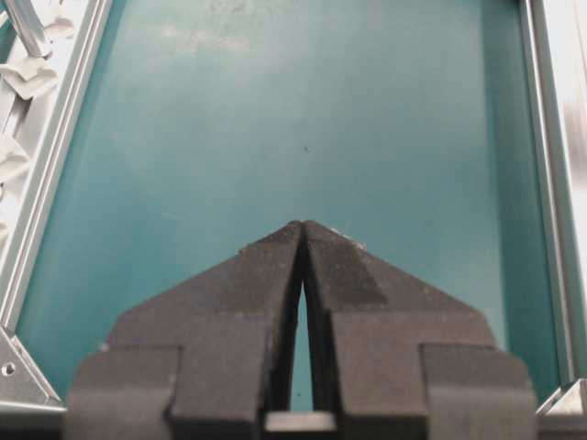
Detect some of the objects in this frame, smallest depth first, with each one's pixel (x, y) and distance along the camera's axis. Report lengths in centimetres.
1. silver metal rod: [23, 16]; 25.7 cm
2. white plastic clip: [30, 77]; 27.1 cm
3. white plastic clip: [55, 21]; 28.7 cm
4. silver aluminum rail: [556, 37]; 31.3 cm

